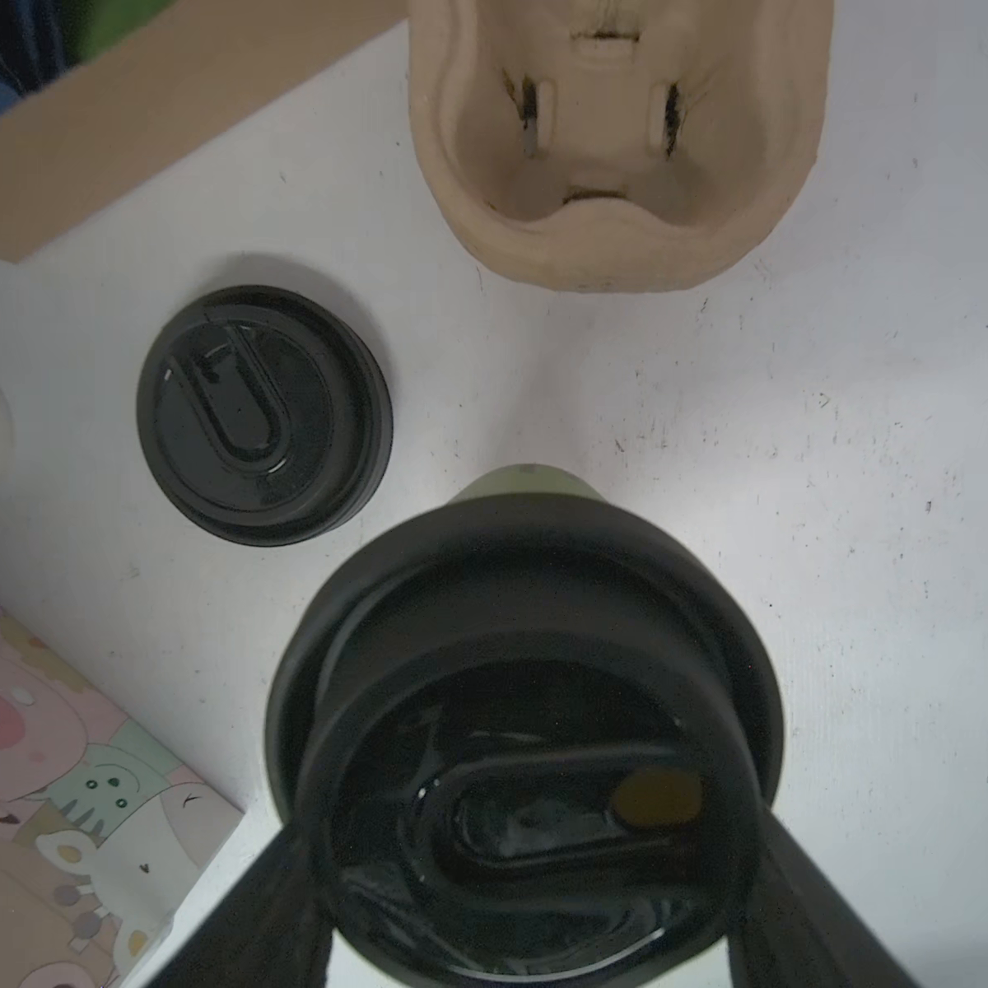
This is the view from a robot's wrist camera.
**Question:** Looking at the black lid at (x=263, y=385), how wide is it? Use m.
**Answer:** 0.088 m

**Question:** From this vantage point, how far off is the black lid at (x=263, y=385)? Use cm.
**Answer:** 19.0 cm

